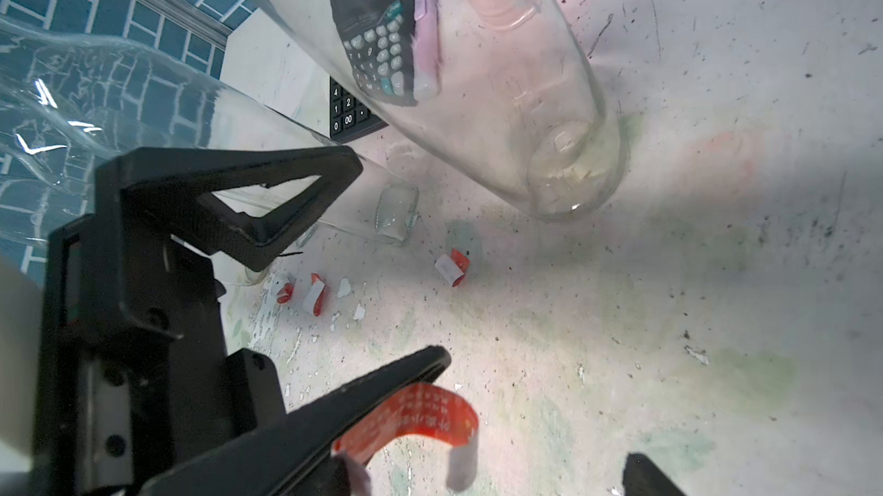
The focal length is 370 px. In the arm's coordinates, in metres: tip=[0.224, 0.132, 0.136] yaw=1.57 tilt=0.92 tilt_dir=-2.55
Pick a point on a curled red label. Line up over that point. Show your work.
Curled red label: at (417, 419)
Spot straight below the gripper: (619, 419)
Gap right in the picture ≈ -0.024 m
Gap up in the picture ≈ 0.010 m
Picture right, in the arm's axes = (cos(yaw), sin(yaw)) = (cos(1.57), sin(1.57)) = (0.001, 1.000)
Picture up, in the arm's axes = (-sin(yaw), cos(yaw)) = (-1.000, 0.001)
Move = gap right × picture right + gap up × picture up = -0.024 × (0.001, 1.000) + 0.010 × (-1.000, 0.001) = (-0.010, -0.024) m
Target = tip + move = (0.224, 0.132) + (-0.010, -0.024) = (0.214, 0.108) m
Distance to move = √((-0.010)² + (-0.024)²) = 0.026 m
Lined up to begin with (within 0.02 m)? 0.026 ≥ 0.02, so no
